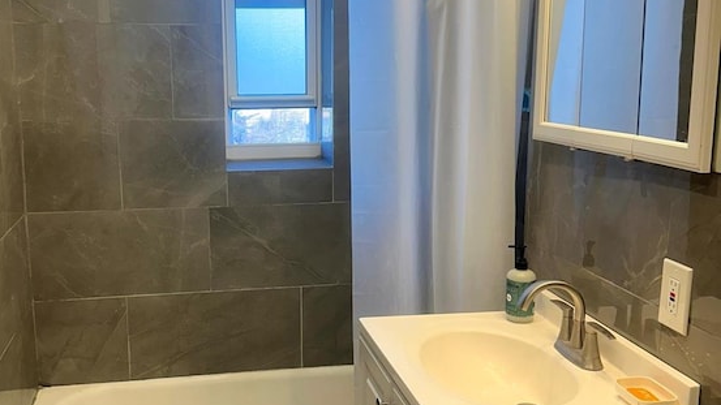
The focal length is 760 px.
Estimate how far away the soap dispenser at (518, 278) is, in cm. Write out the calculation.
Endpoints: (523, 244), (517, 322)
Actual size ≈ 19.3 cm
Size in the image = √((523 − 517)² + (322 − 244)²) = 78 px
Depth = focal length × actual size ÷ size in the image = 760 × 19.3 ÷ 78 = 188.1 cm
